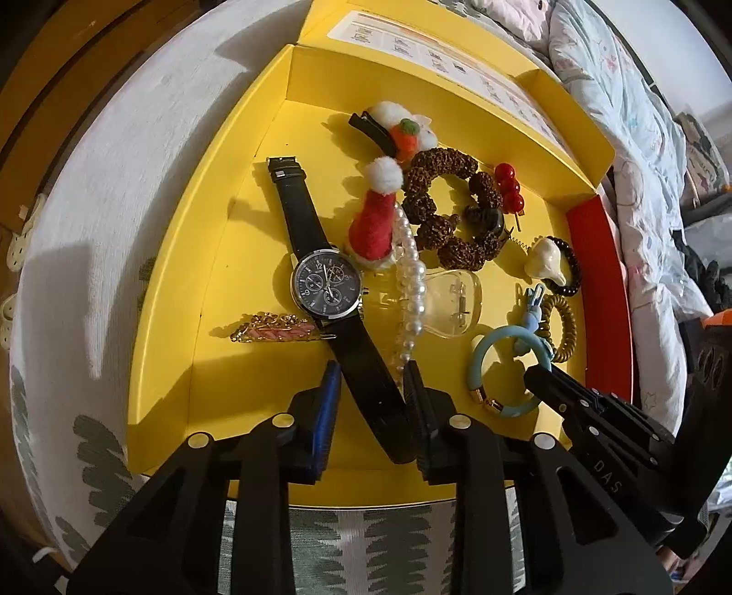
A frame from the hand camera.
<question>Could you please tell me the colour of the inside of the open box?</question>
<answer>The inside of the box is yellow.</answer>
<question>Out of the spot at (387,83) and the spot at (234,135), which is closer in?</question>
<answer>spot at (234,135)</answer>
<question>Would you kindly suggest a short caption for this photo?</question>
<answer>Gripper above a box of accessories</answer>
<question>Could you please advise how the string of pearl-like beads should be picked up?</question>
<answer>Gently, without pulling the strand</answer>
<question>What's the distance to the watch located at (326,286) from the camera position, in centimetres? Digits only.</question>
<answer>14.4</answer>
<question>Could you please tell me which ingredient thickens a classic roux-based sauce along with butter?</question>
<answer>Flour</answer>
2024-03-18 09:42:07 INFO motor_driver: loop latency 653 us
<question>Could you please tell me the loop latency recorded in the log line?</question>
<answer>653 us</answer>
